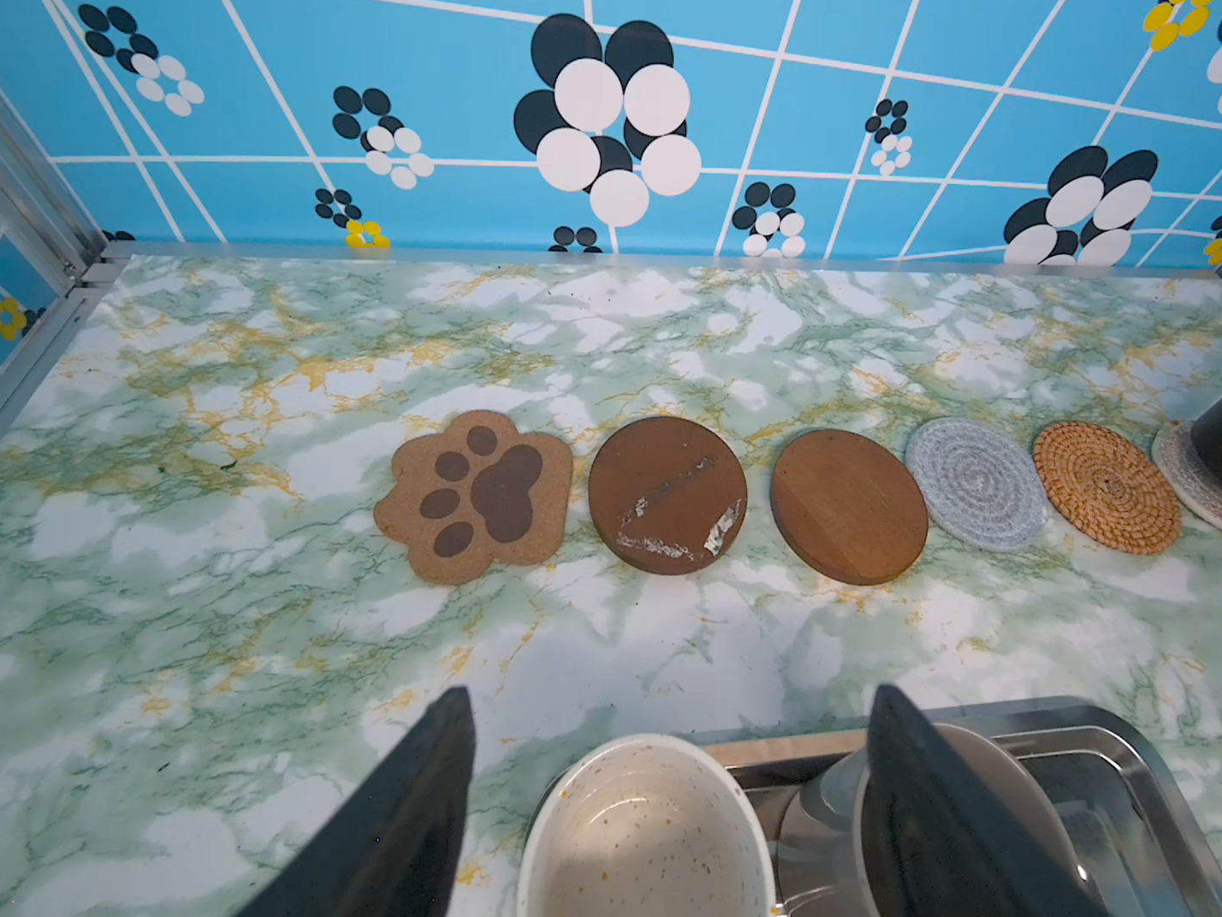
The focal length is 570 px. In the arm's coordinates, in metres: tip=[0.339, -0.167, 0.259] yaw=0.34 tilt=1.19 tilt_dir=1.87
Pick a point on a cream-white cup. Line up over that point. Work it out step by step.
Cream-white cup: pixel (646, 842)
Spot straight below the gripper: (603, 859)
Error right in the picture: about 0.021 m
Error up in the picture: about 0.005 m
Picture right, in the arm's axes = (cos(yaw), sin(yaw)) = (cos(0.34), sin(0.34)) = (0.943, 0.333)
Picture up, in the arm's axes = (-sin(yaw), cos(yaw)) = (-0.333, 0.943)
Move = error right * picture right + error up * picture up = 0.021 * (0.943, 0.333) + 0.005 * (-0.333, 0.943) = (0.018, 0.012) m
New position = tip + move = (0.339, -0.167) + (0.018, 0.012) = (0.357, -0.155) m
Distance to move = sqrt(0.018^2 + 0.012^2) = 0.022 m
Lined up to begin with (within 0.02 m)? 0.022 >= 0.02, so no
